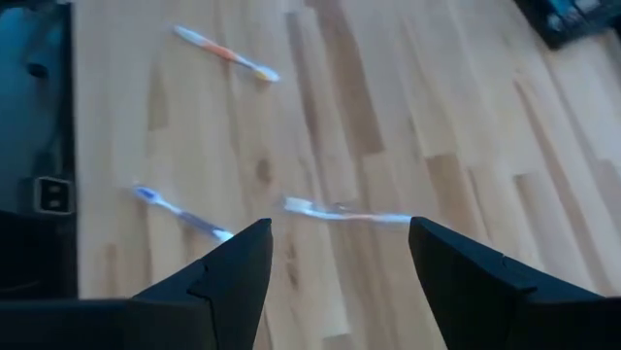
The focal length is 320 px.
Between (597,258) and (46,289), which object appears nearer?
(597,258)

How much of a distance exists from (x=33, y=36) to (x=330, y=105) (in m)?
0.467

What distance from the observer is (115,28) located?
46.7 centimetres

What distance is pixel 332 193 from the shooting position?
382 mm

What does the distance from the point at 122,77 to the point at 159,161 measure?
146 millimetres

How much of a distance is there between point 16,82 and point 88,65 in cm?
9.8

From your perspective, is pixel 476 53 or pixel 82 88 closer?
pixel 476 53

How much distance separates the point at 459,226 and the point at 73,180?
496 mm

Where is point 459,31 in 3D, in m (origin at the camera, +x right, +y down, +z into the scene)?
(0.191, -0.190, 0.415)

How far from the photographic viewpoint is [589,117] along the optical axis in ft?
1.230

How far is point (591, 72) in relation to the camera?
0.387 meters

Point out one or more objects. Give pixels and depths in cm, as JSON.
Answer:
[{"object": "toothbrush", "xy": [344, 214], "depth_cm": 37.5}]

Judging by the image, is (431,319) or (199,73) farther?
(199,73)

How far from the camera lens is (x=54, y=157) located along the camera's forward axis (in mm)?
419

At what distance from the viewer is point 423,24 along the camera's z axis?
422mm

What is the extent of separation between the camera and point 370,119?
1.310 ft

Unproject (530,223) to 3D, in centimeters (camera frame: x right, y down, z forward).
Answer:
(24.4, 5.5, 35.5)

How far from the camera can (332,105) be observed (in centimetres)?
40.8
